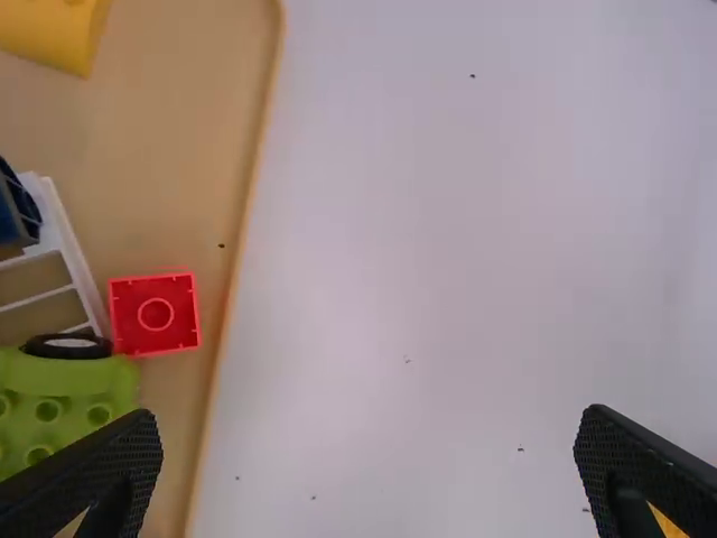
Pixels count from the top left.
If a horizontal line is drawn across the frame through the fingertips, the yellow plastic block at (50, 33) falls above it.
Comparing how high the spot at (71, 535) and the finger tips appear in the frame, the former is lower.
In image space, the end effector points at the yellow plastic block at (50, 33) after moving up.
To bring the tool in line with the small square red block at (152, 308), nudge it left.
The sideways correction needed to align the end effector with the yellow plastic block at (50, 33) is 126 mm to the left.
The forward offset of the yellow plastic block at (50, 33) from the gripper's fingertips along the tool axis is 127 mm.
